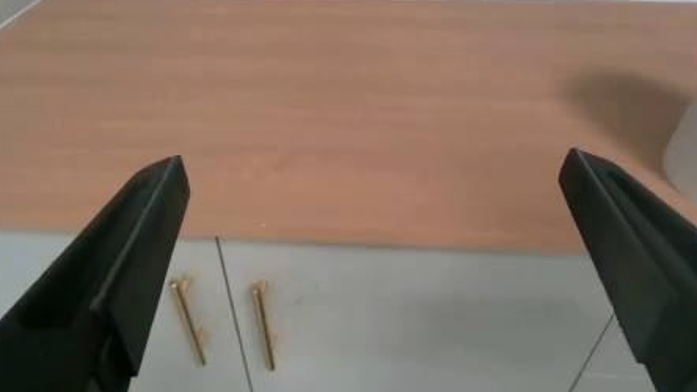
Between pixel column 267, row 235 and pixel column 148, row 94, the greater distance from the camera belongs to pixel column 148, row 94.
In the depth comparison of pixel column 430, row 229 and pixel column 57, row 68, the closer one is pixel column 430, row 229.
Pixel column 143, row 101 is at a depth of 57.2 centimeters.
Pixel column 143, row 101 and pixel column 430, row 229 are 36.4 centimeters apart.
Pixel column 27, row 30 appears at a camera distance of 72.5 centimeters.
Relative to the camera, pixel column 667, row 19 sits at a depth of 80.1 centimeters.
